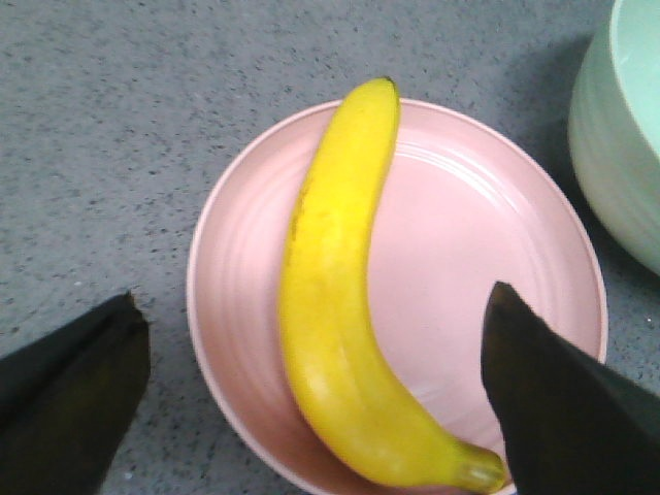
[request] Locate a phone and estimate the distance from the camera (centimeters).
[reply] not visible
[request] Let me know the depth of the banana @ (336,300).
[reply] about 20.4 centimetres
